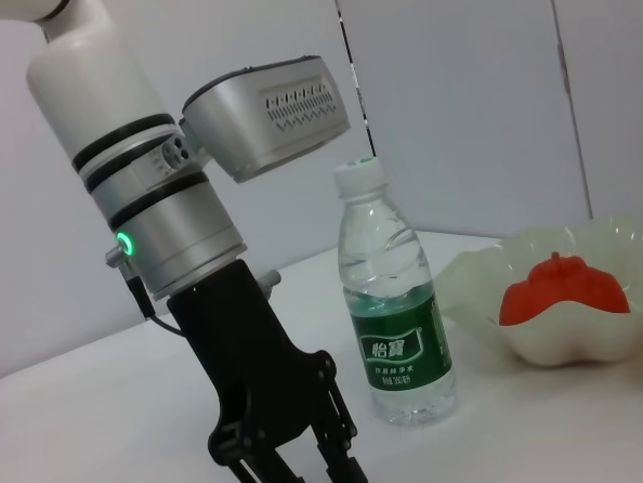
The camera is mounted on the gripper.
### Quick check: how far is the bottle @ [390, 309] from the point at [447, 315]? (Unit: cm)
Around 9.3 cm, point to point.

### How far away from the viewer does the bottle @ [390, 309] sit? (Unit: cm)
Somewhere near 41.7 cm.

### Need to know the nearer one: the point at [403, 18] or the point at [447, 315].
The point at [447, 315] is nearer the lens.

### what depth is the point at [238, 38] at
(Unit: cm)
89.9 cm or so.

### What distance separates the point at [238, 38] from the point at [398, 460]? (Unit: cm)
Close to 66.4 cm.

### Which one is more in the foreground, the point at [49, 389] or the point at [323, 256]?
The point at [49, 389], by the look of it.

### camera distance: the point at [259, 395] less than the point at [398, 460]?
yep

